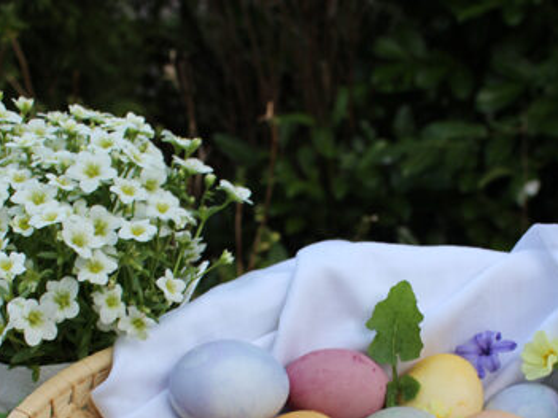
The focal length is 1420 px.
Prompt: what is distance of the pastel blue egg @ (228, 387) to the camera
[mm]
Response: 695mm

